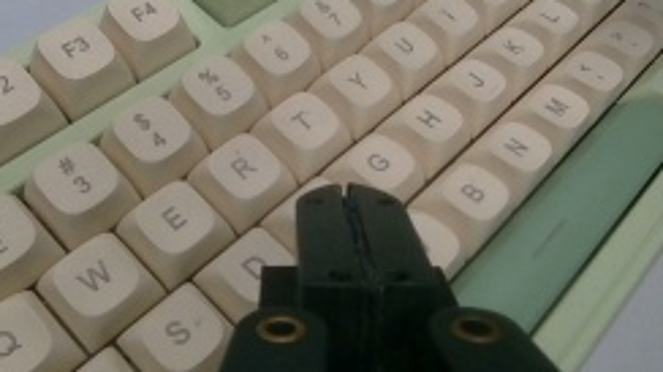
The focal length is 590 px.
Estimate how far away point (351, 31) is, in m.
0.149
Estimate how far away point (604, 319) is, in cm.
12.4
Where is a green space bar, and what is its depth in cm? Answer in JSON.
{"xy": [512, 283], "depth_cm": 11.9}
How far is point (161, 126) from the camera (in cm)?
12.6
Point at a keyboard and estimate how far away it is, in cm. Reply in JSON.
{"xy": [501, 52], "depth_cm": 15.4}
